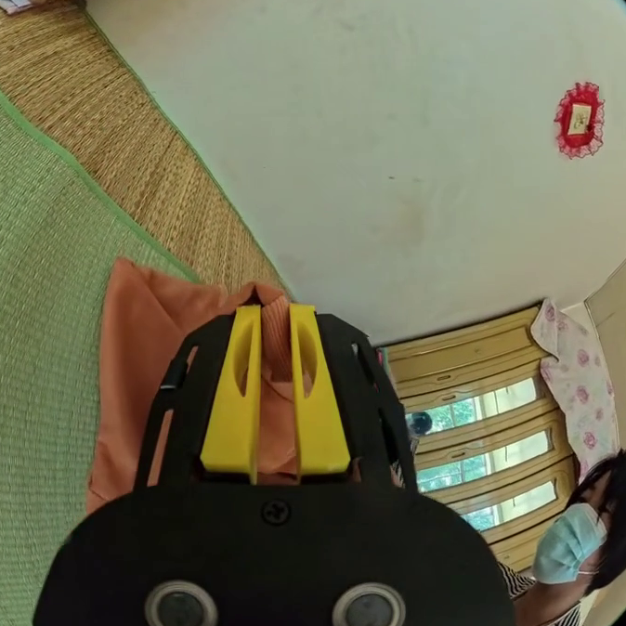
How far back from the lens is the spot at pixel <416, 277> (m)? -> I'd estimate 1.118 m.
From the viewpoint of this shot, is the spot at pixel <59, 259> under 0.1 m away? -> no
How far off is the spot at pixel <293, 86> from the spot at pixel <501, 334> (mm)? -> They're about 2059 mm apart.
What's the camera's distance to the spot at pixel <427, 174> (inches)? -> Roughly 25.0 in from the viewpoint.
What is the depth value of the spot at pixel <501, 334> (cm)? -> Somewhere near 172.0 cm.
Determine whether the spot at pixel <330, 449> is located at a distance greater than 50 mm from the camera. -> yes
